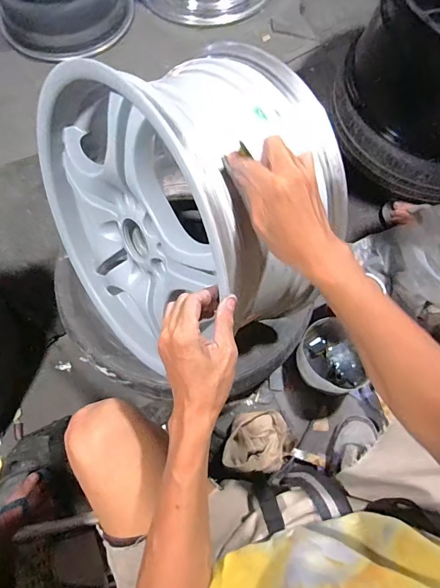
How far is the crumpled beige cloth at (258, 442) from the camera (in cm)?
80.9
